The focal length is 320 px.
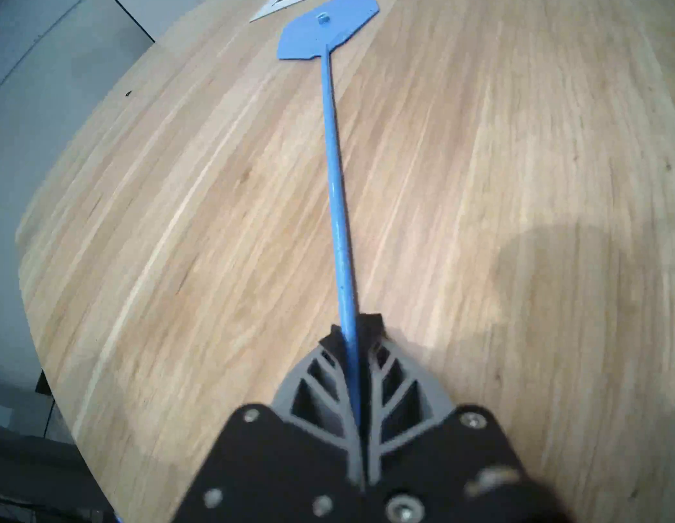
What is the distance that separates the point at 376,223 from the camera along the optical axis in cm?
14.0

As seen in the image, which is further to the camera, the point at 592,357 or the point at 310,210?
the point at 310,210

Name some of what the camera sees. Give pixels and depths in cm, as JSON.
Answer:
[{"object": "blue fly swatter", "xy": [326, 28], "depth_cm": 27.6}]

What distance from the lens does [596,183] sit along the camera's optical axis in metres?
0.10

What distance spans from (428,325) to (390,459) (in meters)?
0.05

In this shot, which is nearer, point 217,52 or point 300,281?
point 300,281

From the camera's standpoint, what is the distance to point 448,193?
130 millimetres

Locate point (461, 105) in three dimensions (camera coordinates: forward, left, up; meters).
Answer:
(0.151, -0.063, 0.081)

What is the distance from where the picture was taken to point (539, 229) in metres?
0.10

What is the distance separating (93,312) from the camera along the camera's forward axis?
0.753 feet

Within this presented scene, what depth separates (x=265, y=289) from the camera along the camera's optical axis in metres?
0.15

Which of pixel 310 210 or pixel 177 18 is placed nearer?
pixel 310 210

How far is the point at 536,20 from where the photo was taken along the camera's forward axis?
6.24 inches

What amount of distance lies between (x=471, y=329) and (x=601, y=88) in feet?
0.42

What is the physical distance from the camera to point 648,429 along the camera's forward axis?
0.06m

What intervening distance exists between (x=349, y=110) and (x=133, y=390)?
20.7 centimetres

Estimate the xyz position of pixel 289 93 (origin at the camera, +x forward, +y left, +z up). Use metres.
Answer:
(0.241, 0.039, 0.131)

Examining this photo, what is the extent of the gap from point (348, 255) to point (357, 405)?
0.204ft
